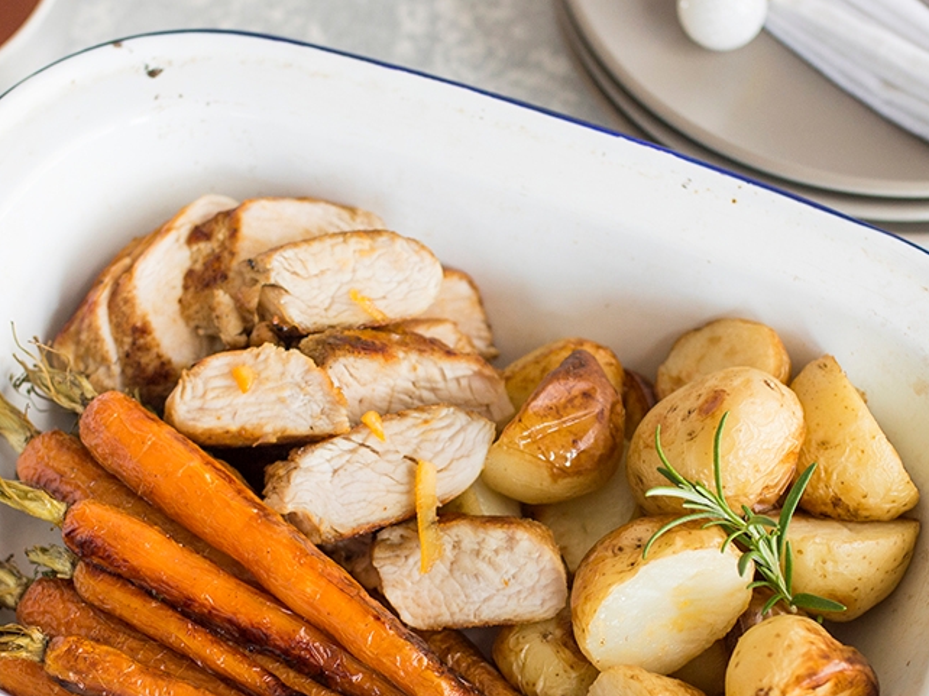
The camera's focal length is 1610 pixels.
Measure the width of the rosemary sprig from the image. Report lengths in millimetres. Roughly 46 millimeters
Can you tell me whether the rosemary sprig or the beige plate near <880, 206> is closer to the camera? The rosemary sprig
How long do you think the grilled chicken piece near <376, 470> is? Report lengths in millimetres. Roughly 62 millimeters
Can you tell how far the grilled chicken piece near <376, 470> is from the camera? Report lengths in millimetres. Roughly 424 millimeters
